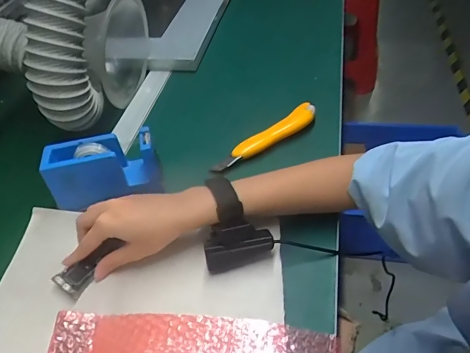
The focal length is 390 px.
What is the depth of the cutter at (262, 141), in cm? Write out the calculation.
Edge pixels: (212, 171), (315, 106)
Actual size across the line of sight ~ 16.9 cm
Apparent size = sqrt((315 - 212)**2 + (171 - 106)**2) = 122 px
Distance from the camera = focal length * actual size / apparent size = 390 * 16.9 / 122 = 54.0 cm
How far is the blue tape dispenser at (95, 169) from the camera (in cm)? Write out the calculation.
Edge pixels: (44, 182), (159, 159)
Actual size across the line of sight ~ 14.5 cm
Apparent size = sqrt((159 - 44)**2 + (182 - 159)**2) = 117 px
Distance from the camera = focal length * actual size / apparent size = 390 * 14.5 / 117 = 48.3 cm
